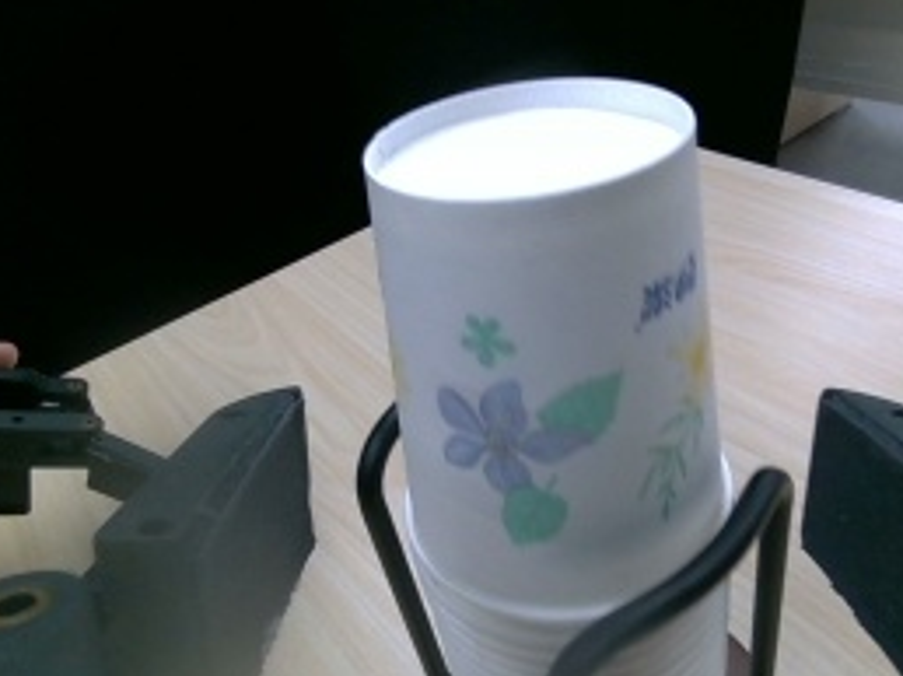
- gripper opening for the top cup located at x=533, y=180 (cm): 5
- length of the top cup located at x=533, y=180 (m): 0.10
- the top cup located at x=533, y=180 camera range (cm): 10
